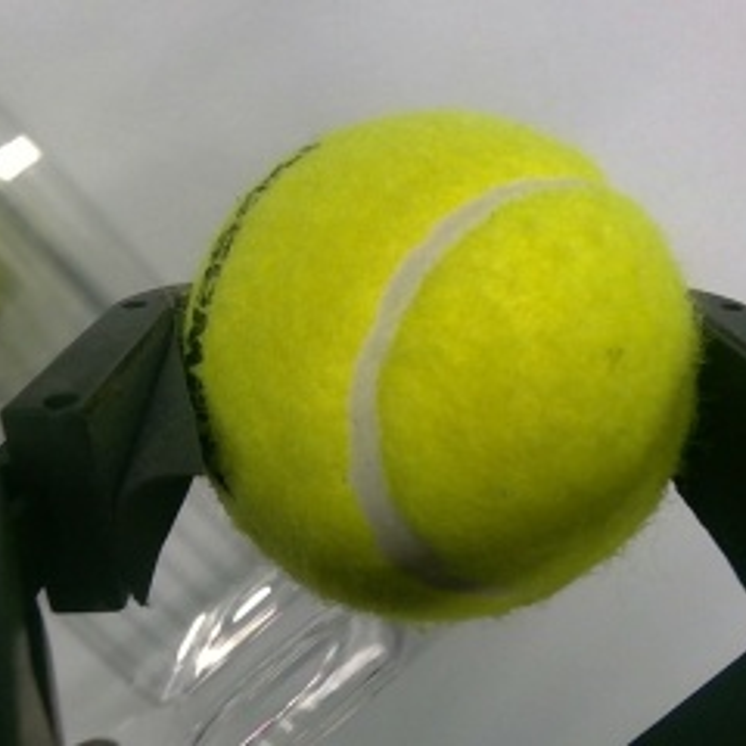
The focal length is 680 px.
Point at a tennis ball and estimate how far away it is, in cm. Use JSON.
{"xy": [442, 318], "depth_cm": 7.5}
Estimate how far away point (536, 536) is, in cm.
8.0
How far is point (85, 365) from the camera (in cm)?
8.2
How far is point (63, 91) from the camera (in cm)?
19.0
